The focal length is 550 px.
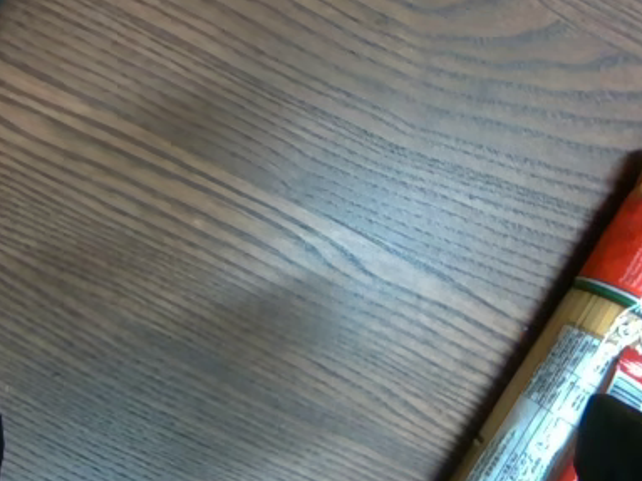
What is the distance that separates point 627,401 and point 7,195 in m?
0.247

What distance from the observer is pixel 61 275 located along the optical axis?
0.210m

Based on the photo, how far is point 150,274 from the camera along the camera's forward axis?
0.707ft

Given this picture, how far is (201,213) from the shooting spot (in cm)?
21.8

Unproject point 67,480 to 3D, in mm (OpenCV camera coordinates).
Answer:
(-102, 97, 212)

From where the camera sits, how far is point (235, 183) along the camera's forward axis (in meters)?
0.220

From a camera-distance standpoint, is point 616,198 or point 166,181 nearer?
point 166,181

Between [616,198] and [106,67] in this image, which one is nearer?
[106,67]

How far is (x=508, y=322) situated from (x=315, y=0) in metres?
0.158

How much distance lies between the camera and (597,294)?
218mm

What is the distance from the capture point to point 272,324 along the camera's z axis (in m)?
0.223

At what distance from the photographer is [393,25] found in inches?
9.01

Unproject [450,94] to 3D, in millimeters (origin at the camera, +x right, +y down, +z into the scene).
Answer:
(54, -62, 233)

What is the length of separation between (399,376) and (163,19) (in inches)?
6.93

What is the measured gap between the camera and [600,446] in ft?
0.285

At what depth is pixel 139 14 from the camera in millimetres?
213

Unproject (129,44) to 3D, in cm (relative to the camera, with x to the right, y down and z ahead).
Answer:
(-7.7, -7.9, 21.3)

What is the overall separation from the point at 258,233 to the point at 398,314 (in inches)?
2.64

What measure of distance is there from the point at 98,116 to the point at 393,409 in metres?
0.171

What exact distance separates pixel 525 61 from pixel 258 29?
11.4cm

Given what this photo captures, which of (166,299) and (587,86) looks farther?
(587,86)
